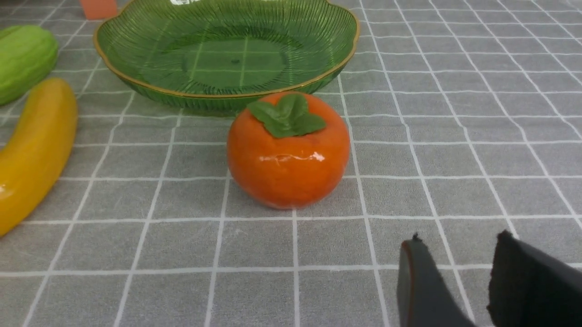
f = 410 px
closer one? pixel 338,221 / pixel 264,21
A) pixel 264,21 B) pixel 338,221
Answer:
B
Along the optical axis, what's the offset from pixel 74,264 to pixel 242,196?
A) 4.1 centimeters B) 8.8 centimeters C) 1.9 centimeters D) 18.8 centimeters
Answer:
A
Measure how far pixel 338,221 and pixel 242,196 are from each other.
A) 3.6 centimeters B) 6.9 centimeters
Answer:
B
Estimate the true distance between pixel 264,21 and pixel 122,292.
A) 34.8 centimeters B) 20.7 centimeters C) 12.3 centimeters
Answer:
A
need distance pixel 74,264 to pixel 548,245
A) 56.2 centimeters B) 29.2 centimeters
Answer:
B
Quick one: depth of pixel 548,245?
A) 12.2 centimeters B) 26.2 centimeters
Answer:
B
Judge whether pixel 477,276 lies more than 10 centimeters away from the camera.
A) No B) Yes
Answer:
B
